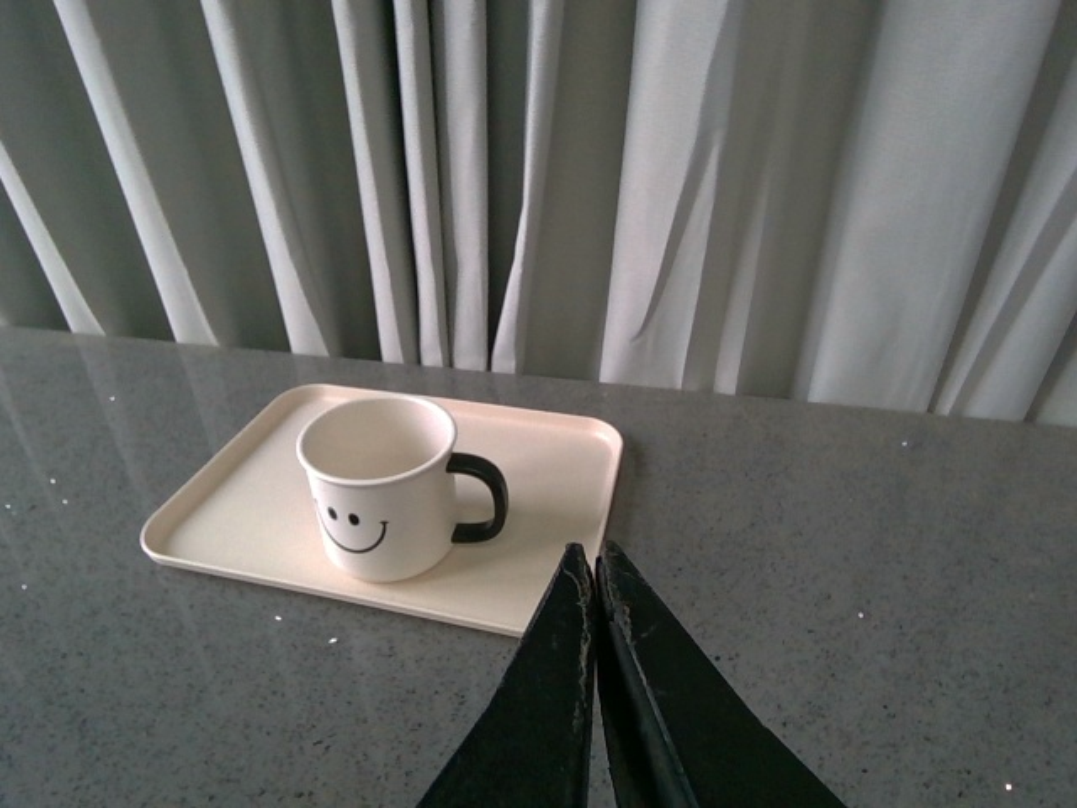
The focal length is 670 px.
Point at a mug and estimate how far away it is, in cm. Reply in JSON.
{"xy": [379, 462], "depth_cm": 45.0}
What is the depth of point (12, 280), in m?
0.720
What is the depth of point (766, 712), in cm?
34.4
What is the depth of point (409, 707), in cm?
34.7
